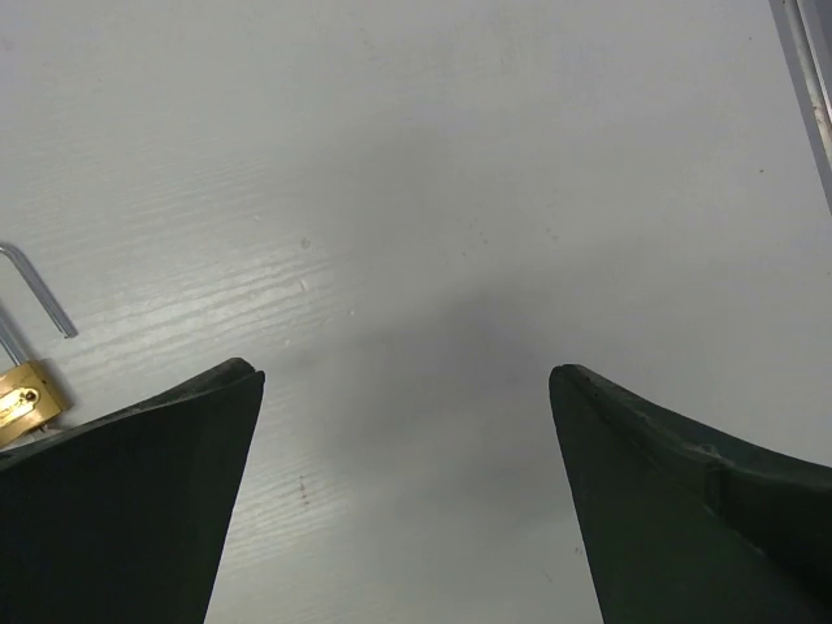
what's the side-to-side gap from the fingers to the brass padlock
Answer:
Left: 15.7 cm
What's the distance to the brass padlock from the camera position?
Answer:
21.2 cm
